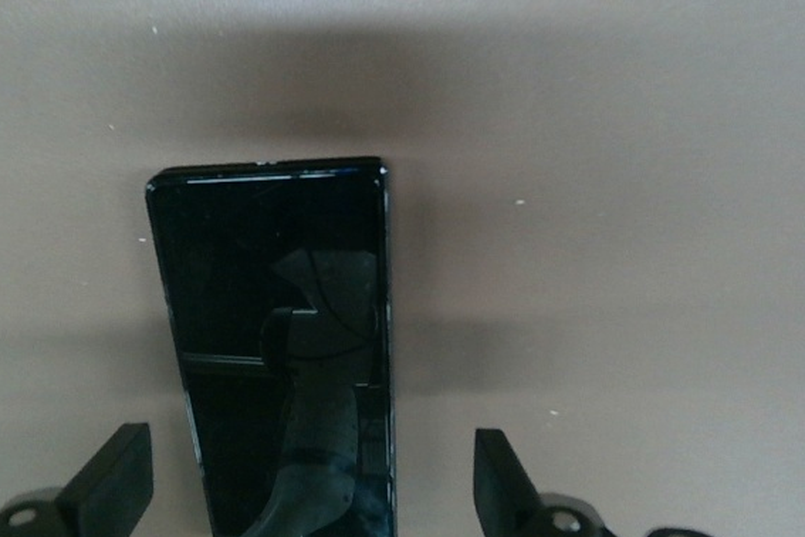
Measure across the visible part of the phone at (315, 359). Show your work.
True span ≈ 7.0 cm
Edge pixels: (179, 363), (391, 357)
Span in the image = √((391 - 179)² + (363 - 357)²) = 212 px
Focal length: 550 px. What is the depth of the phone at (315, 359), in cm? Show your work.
Depth = focal length · true span / span in the image = 550 · 7.0 / 212 = 18.2 cm
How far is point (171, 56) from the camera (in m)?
0.154
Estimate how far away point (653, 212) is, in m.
0.175
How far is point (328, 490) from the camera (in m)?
0.200
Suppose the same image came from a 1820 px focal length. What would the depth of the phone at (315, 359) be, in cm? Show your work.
Depth = focal length · true span / span in the image = 1820 · 7.0 / 212 = 60.1 cm
